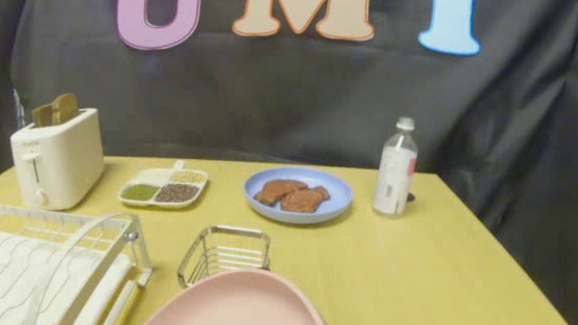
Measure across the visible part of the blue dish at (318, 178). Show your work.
True size ≈ 20.5 cm
Opposite edges: (244, 195), (352, 195)
Size in the image = 352 - 244 = 108 px
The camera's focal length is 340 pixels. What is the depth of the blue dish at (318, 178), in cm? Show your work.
Depth = focal length * true size / size in the image = 340 * 20.5 / 108 = 64.5 cm
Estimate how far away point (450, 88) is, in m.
0.81
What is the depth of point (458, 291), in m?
0.46
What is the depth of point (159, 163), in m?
0.71
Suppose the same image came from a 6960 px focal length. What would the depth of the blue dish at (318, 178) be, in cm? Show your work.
Depth = focal length * true size / size in the image = 6960 * 20.5 / 108 = 1321.1 cm
